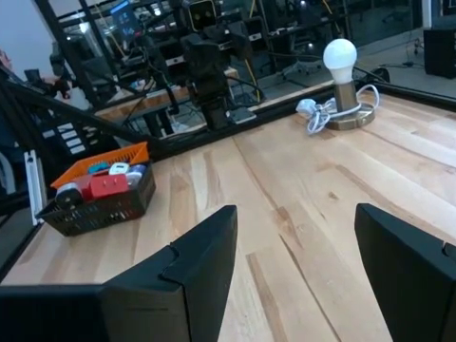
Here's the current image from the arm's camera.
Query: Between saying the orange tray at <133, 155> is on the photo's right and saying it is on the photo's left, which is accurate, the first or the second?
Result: the second
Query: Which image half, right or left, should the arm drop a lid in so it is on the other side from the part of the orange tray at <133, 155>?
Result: right
